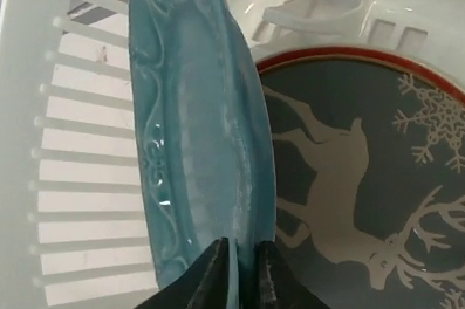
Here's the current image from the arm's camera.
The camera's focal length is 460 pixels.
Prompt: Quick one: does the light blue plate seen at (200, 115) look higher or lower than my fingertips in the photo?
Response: higher

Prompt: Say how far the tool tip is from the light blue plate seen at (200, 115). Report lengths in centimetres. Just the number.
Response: 8.0

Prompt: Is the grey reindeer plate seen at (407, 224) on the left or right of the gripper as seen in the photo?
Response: right

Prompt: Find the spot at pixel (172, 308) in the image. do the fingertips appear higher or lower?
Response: higher

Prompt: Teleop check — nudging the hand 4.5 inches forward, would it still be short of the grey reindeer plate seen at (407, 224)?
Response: no

